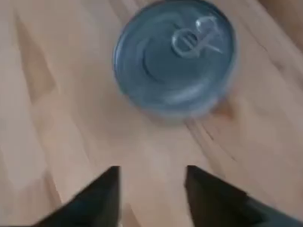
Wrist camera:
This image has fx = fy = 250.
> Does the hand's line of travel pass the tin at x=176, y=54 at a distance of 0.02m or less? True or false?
False
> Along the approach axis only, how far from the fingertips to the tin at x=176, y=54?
It's 85mm.
